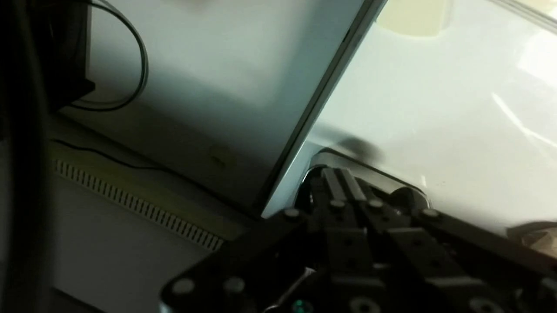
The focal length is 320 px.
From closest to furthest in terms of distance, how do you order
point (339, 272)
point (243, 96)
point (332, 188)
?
1. point (339, 272)
2. point (332, 188)
3. point (243, 96)

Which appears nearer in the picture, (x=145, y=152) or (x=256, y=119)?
(x=256, y=119)

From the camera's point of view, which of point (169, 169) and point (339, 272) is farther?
point (169, 169)

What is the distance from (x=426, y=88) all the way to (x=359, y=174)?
0.486 ft

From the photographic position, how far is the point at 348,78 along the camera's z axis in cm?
44.7

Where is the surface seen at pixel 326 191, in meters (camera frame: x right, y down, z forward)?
(0.022, 0.016, 0.148)

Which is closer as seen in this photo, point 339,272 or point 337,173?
point 339,272

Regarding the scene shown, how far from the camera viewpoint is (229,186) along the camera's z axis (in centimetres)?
79.4

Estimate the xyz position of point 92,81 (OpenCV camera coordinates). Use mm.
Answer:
(-433, -174, 737)

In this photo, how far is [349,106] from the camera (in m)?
0.46

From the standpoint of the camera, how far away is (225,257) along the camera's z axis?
9.6 centimetres

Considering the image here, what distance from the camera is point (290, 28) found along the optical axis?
0.57 m

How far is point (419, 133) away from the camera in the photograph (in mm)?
459

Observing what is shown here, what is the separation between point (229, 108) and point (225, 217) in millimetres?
248

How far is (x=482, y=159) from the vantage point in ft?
1.50

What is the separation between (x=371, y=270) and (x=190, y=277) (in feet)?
0.16

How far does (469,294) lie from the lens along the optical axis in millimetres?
75

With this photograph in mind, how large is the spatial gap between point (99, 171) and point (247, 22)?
0.44 m

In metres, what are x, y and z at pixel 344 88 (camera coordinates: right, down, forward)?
(0.092, -0.099, 0.455)

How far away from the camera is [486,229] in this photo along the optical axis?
0.51 meters

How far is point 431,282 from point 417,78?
398mm

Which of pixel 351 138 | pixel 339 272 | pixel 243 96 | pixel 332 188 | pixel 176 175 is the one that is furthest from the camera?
pixel 176 175

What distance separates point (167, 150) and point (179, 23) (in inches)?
12.16
